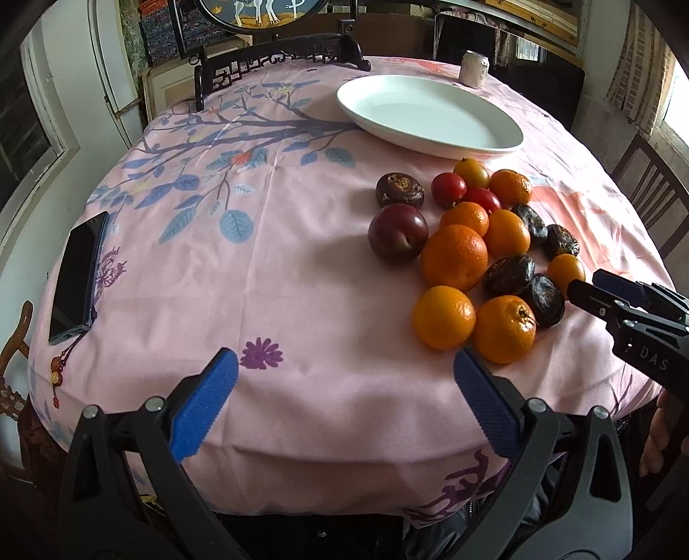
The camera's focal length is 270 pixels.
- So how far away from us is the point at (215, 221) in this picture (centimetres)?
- Looks like 20.6 centimetres.
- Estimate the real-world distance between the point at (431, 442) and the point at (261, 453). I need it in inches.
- approx 3.5 inches
